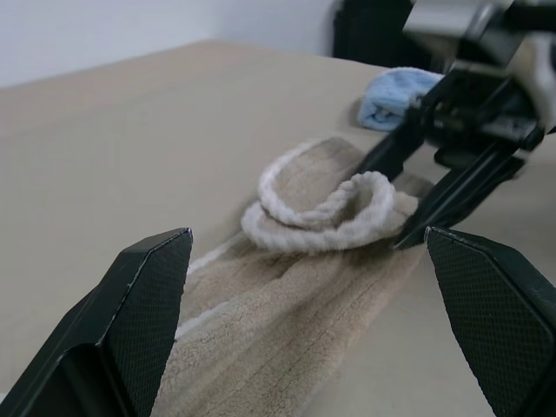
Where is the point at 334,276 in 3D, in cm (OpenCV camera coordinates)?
(3.2, 3.8, 19.6)

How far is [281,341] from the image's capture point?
169mm

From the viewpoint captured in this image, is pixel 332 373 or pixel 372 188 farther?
pixel 372 188

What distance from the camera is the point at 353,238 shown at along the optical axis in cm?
19.1

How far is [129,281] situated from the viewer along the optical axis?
0.216ft

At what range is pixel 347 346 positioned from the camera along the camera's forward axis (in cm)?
17.0

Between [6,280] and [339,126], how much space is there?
13.32 inches

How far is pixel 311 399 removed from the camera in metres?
0.15

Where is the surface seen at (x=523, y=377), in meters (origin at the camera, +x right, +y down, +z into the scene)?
(0.045, 0.031, 0.062)

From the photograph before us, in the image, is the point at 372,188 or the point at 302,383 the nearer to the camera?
the point at 302,383

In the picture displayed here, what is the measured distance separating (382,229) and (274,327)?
0.08 meters

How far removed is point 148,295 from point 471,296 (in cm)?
7.3

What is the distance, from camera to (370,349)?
17.0 centimetres

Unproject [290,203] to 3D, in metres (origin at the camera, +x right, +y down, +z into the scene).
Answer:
(0.008, -0.005, 0.235)

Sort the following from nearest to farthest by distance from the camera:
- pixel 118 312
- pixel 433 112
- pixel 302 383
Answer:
1. pixel 118 312
2. pixel 302 383
3. pixel 433 112

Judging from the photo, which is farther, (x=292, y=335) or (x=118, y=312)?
(x=292, y=335)

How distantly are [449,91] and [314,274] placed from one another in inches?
5.14

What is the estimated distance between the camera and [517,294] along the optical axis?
64 mm

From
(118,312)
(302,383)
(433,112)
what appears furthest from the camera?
(433,112)

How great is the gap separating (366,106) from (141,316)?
372mm

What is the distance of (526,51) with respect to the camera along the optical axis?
0.15 meters

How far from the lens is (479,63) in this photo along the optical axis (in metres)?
0.15
